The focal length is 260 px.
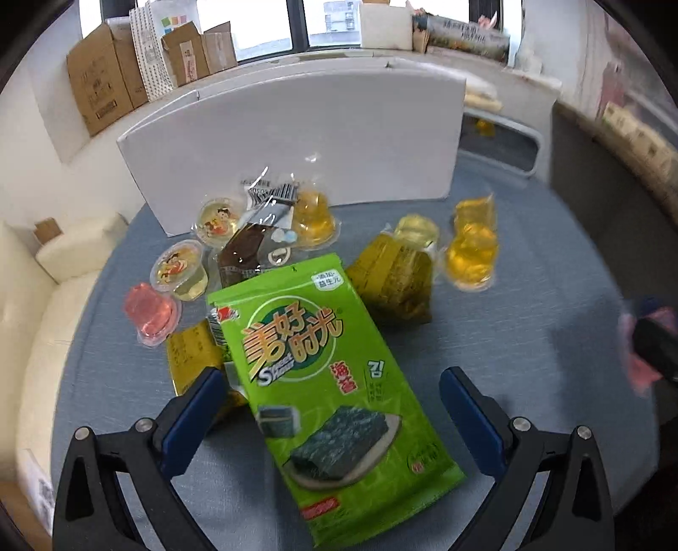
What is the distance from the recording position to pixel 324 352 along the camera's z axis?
118 millimetres

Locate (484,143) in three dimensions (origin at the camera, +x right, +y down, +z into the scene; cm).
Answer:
(19.1, -19.2, 25.0)

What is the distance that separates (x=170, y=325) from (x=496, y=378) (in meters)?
0.219

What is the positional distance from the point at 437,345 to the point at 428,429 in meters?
0.053

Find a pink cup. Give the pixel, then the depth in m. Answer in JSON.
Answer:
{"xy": [151, 314], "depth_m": 0.150}

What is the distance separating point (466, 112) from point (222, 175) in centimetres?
28.7

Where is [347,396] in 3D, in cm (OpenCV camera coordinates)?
(0.6, 4.5, 10.8)

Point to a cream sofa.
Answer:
(64, 271)

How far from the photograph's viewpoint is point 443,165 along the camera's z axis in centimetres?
19.2

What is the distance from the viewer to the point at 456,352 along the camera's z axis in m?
0.138

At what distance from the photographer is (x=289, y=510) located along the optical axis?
0.313 ft

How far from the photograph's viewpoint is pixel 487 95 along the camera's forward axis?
24.6 cm

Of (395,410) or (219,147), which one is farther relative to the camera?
(219,147)

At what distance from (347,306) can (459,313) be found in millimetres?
77

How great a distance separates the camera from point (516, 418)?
0.065 metres

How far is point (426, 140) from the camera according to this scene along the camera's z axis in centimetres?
17.2

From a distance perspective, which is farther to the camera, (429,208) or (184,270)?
(429,208)

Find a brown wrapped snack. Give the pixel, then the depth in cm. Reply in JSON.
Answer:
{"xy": [246, 250], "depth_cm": 16.4}

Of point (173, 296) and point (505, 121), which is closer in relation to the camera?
point (173, 296)

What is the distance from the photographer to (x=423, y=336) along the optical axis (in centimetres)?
14.6

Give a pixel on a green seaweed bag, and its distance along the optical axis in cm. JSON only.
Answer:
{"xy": [297, 331], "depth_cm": 12.1}
